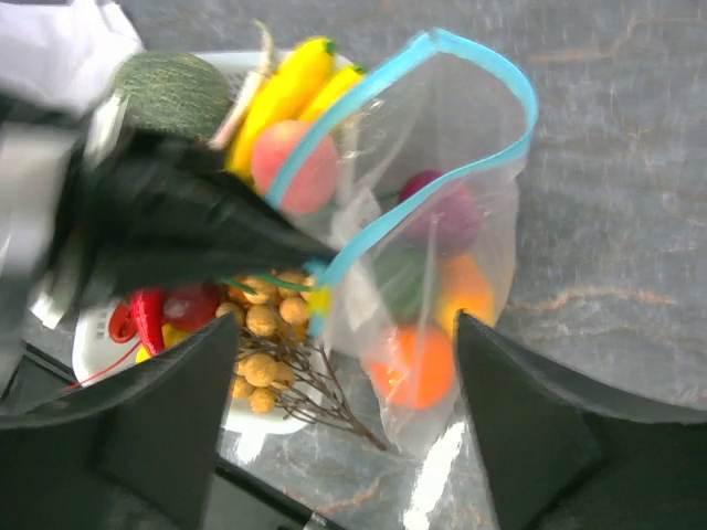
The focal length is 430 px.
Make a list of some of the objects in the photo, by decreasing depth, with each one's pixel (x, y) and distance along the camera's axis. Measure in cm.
- white cloth: [63, 56], 58.4 cm
- white basket: [93, 351], 43.0 cm
- dark green melon: [177, 93], 36.1 cm
- orange fruit: [301, 331], 35.8 cm
- peach: [312, 188], 35.1 cm
- brown berry branch: [335, 411], 34.8 cm
- yellow banana: [343, 81], 34.2 cm
- yellow banana: [308, 67], 34.1 cm

